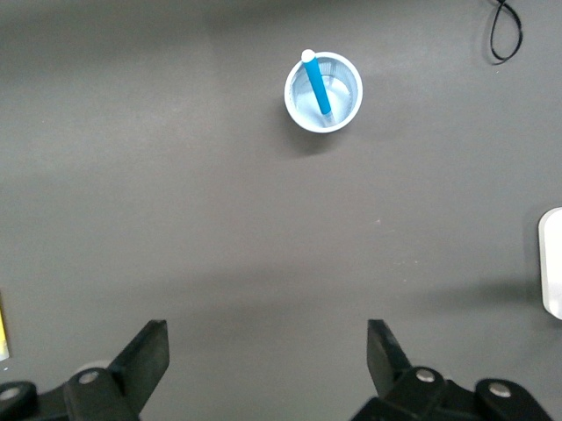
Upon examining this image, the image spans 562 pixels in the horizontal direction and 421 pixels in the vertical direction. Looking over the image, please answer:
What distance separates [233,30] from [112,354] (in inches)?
22.51

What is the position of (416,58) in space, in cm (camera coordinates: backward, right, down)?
(-47.2, 18.7, -21.5)

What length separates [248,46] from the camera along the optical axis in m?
0.489

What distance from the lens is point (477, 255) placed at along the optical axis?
1.667ft

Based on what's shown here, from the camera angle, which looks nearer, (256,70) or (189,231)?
(256,70)

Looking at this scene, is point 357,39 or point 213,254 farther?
point 213,254

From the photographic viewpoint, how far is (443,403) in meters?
0.094

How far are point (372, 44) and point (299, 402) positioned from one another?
577 millimetres

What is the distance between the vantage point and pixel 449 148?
1.599 ft

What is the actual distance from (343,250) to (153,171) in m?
0.322

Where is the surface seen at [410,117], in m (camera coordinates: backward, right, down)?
(-0.485, 0.182, -0.135)

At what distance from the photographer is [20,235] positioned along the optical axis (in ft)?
1.872

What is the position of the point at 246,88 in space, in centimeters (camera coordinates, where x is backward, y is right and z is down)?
(-49.9, -5.5, -18.2)

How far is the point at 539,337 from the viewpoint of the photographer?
519mm

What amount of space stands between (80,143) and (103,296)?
256 mm

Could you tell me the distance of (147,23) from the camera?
497 millimetres

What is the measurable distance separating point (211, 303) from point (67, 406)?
476 millimetres

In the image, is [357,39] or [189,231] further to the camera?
[189,231]

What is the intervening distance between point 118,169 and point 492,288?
610 mm

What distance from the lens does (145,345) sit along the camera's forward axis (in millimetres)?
129

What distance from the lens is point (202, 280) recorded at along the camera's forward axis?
554mm
